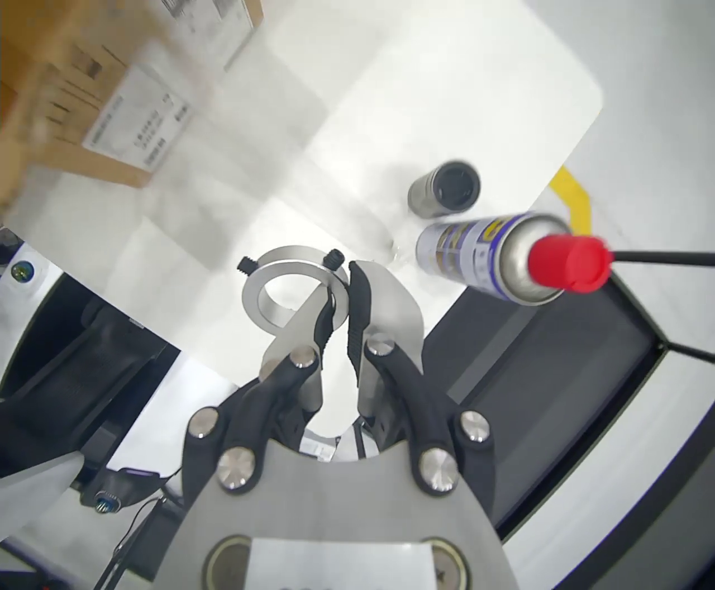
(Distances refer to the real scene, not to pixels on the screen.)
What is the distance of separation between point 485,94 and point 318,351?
378mm

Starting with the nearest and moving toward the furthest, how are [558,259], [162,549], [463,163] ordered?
1. [558,259]
2. [463,163]
3. [162,549]

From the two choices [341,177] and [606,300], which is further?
[606,300]

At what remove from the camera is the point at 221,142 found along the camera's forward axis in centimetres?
29.4

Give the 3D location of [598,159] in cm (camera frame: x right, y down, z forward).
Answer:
(104.8, -50.8, 99.0)

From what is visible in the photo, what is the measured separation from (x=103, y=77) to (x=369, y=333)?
0.836 ft

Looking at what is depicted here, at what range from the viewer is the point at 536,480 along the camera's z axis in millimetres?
645

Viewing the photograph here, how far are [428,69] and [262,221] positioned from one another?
0.871 ft

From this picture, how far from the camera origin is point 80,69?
15.3 centimetres

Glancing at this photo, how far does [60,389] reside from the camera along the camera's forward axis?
0.528m

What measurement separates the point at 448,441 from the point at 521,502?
0.923 m

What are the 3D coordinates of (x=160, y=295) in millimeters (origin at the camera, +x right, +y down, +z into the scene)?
(-224, 15, 319)

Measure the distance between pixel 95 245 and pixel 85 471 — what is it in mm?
771

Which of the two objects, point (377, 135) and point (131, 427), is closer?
point (377, 135)

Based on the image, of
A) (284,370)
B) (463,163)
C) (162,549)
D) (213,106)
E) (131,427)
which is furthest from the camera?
(162,549)

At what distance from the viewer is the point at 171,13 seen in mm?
181

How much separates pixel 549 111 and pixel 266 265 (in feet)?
1.368

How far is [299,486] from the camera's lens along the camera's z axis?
2.19 inches

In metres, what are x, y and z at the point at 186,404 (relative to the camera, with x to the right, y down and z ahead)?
(-0.354, 0.271, 0.582)

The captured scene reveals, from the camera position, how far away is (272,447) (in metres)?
0.063

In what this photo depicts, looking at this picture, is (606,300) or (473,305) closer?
(606,300)

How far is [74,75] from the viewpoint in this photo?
5.99 inches

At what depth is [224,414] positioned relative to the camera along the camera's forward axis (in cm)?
7.3
